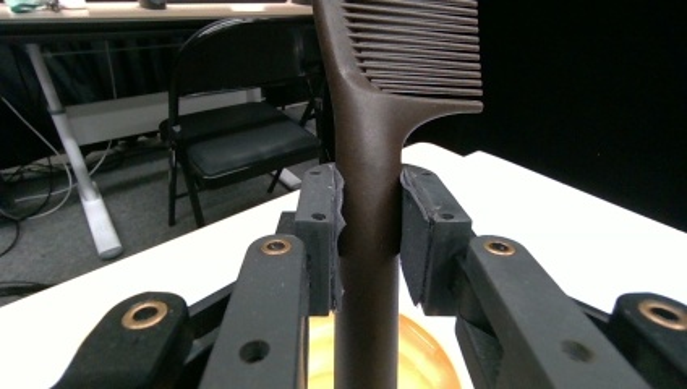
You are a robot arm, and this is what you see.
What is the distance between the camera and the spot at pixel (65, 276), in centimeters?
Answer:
It's about 109.5 centimeters away.
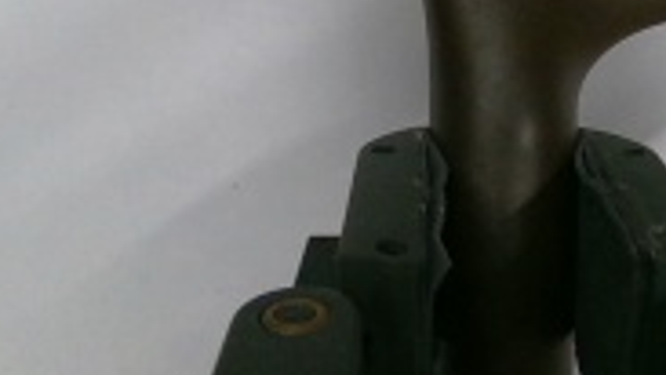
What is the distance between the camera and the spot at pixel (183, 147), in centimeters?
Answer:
It's about 13.7 centimeters away.
